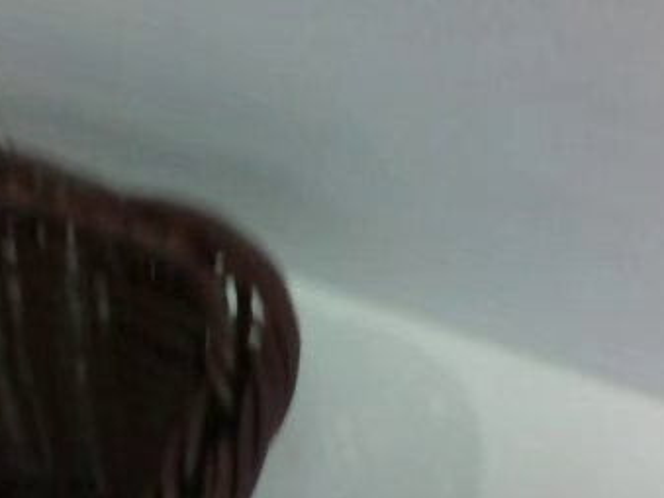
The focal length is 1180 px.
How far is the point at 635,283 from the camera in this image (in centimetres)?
27.1

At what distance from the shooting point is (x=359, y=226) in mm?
300

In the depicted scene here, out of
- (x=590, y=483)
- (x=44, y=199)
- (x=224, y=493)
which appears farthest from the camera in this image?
(x=590, y=483)

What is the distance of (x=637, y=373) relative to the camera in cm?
29.8

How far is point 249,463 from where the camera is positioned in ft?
0.642

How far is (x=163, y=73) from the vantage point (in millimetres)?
286

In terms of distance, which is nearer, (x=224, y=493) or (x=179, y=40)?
(x=224, y=493)

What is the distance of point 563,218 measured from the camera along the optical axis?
26.3 centimetres

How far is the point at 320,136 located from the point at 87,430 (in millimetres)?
89

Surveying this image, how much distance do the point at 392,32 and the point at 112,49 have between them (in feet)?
0.263

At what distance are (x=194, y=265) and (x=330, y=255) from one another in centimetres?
10.0

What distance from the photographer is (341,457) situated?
1.004 ft

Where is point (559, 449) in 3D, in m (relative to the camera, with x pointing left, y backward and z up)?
(-0.057, -0.299, -0.051)

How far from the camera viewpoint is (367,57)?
25.0 centimetres

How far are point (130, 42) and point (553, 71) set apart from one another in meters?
0.104

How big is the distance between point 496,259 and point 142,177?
10.4 cm

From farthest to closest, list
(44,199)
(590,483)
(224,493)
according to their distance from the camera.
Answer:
1. (590,483)
2. (44,199)
3. (224,493)

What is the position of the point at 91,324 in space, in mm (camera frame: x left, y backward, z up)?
(52, -254, -16)

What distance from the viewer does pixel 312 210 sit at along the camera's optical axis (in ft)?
0.997

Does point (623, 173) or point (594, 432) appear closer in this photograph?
point (623, 173)

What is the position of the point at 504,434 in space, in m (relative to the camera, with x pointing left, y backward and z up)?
(-0.044, -0.304, -0.048)

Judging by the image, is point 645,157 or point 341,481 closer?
point 645,157

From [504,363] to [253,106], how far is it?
98 mm
